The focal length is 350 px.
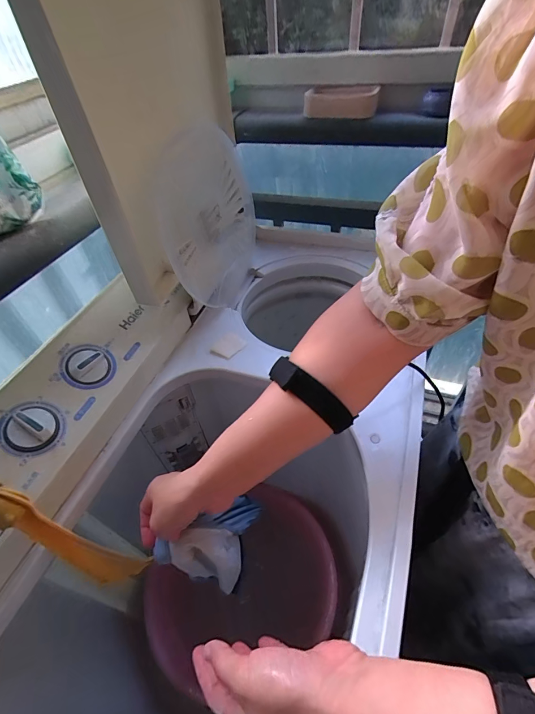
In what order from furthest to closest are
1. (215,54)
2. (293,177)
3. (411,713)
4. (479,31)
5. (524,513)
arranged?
(293,177)
(215,54)
(524,513)
(411,713)
(479,31)

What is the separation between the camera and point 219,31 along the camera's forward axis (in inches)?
22.85

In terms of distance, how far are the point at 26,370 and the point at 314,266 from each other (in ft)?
1.612

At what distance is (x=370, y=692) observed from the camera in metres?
0.207

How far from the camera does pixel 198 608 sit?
65.9 centimetres

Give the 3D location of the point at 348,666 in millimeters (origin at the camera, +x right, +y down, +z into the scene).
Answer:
(52, 199, 225)

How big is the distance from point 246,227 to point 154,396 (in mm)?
359

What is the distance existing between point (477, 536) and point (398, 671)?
0.581ft

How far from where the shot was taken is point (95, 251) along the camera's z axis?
2.470 ft

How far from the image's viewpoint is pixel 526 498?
255mm

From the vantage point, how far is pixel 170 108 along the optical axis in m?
0.630

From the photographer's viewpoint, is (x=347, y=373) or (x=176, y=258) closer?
(x=347, y=373)

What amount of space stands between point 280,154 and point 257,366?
0.593 metres

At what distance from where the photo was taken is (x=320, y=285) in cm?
68.7

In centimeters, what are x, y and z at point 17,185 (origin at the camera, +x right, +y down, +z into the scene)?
(-26.2, -18.0, 36.6)

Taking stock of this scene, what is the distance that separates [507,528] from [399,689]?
14.9 centimetres

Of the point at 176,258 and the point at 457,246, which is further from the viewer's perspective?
the point at 176,258

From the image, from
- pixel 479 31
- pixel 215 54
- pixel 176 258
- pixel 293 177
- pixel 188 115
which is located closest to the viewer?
pixel 479 31

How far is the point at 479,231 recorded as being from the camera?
0.201 meters

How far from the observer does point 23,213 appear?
38.1 centimetres

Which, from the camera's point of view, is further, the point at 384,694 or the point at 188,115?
the point at 188,115

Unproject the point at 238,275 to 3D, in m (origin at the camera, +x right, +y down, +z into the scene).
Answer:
(-0.053, -0.146, 0.630)

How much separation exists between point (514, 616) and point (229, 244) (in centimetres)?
58.9
